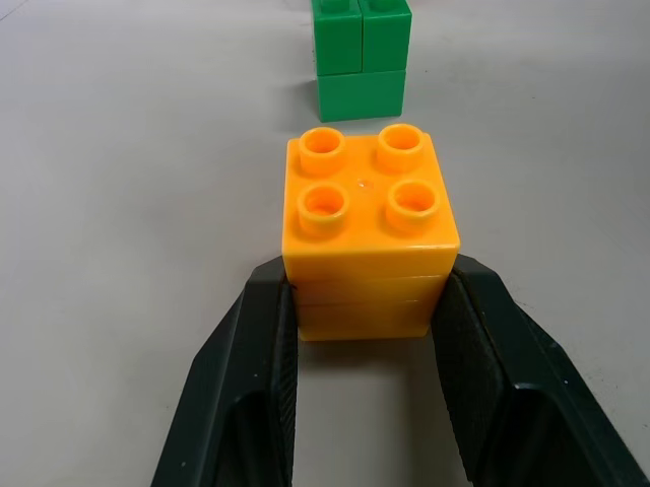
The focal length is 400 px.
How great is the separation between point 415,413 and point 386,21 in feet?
0.39

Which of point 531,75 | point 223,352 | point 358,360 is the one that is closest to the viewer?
point 223,352

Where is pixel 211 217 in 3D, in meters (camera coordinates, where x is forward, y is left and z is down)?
(0.132, 0.037, -0.009)

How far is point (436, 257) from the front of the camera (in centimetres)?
7.5

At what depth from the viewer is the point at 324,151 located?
3.55 inches

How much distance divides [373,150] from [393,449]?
6.5 centimetres

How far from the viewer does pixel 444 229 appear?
0.245ft

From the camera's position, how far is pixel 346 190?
0.271ft

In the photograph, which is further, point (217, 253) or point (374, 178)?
point (217, 253)

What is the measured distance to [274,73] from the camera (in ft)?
0.62

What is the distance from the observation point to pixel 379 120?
160mm

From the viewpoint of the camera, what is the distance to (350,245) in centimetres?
7.4

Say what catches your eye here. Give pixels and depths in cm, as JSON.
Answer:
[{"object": "green cube", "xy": [368, 55], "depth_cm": 14.1}, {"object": "orange-yellow cube", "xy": [369, 227], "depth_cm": 7.6}]

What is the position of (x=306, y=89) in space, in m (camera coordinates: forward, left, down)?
(0.180, 0.008, -0.070)

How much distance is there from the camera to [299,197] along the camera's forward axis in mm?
76

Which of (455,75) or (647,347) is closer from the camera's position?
(647,347)

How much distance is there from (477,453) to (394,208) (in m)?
0.05

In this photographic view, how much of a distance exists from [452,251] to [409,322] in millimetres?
28
